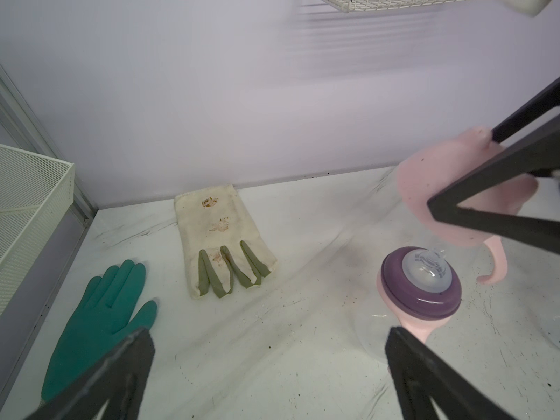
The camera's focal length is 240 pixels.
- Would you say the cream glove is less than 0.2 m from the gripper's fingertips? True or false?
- false
